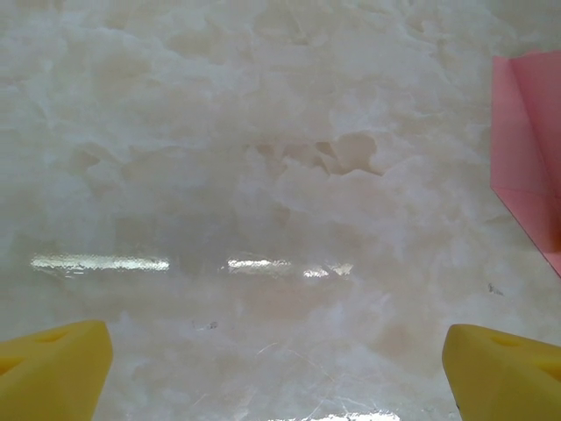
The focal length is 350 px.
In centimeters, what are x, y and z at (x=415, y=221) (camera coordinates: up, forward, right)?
(-0.5, 21.6, 8.8)

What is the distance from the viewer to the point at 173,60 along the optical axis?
199 mm

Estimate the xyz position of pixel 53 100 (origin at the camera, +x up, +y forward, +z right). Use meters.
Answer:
(0.060, 0.182, -0.118)

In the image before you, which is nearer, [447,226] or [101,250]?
[101,250]

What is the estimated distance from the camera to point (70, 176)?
0.18 metres

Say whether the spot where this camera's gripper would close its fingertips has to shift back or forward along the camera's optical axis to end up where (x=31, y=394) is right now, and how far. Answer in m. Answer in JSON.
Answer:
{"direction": "back", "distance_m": 0.028}

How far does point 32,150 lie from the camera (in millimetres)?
177

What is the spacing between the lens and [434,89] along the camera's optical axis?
23.3 cm

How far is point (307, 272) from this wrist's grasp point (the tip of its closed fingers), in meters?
0.11

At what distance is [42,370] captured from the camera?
2.67 inches

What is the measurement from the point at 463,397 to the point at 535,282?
0.629 ft

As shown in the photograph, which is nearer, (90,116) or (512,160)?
(90,116)

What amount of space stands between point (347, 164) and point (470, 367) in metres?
0.15

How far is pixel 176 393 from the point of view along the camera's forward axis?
0.18 metres

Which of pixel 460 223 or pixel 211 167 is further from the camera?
pixel 460 223

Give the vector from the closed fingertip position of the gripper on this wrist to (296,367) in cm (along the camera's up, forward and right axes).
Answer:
(-5.1, 9.6, 1.1)

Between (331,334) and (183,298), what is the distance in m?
0.09

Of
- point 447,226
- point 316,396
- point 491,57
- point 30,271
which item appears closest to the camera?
point 30,271

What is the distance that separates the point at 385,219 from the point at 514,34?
0.18m

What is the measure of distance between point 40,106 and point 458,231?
255 mm

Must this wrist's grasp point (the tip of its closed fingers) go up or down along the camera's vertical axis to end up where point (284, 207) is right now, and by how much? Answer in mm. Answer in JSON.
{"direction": "up", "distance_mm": 38}

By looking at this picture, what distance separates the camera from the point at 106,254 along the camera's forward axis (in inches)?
7.00

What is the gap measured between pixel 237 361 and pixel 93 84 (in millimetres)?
170

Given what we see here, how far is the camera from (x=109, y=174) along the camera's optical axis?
0.601 feet

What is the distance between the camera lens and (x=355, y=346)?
0.651 ft

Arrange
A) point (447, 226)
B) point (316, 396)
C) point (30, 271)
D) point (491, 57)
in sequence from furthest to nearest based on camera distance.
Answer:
point (491, 57)
point (447, 226)
point (316, 396)
point (30, 271)

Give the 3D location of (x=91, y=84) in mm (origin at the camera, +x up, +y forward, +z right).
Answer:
(71, 187, -100)
